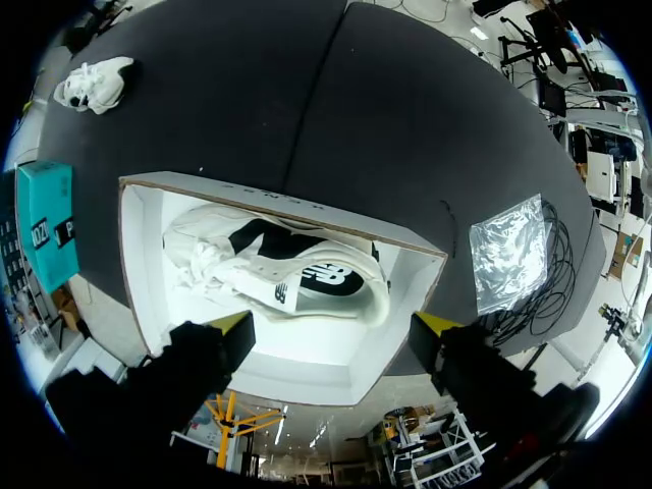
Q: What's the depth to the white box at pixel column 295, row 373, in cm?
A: ~32.7 cm
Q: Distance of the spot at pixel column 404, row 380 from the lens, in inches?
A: ~65.3 in
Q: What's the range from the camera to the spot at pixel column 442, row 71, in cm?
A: ~22.3 cm
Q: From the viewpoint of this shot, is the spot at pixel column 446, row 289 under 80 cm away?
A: Yes
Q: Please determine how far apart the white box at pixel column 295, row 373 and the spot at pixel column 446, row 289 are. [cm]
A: ~30.9 cm
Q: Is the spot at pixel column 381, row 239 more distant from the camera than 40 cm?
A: No
